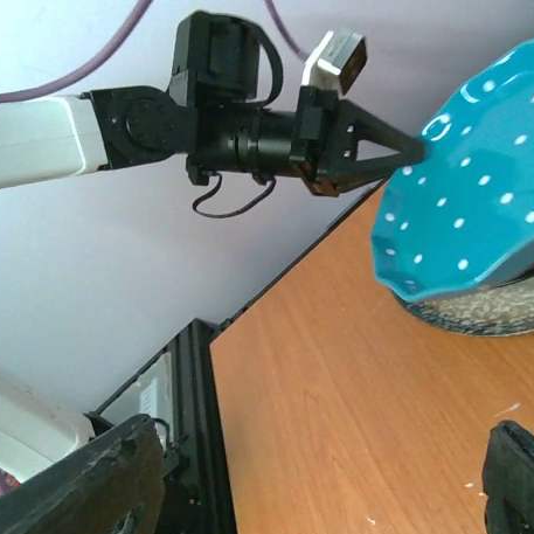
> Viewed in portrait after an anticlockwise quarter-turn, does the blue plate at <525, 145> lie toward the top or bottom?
top
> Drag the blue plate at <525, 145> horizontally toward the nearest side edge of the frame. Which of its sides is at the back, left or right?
left
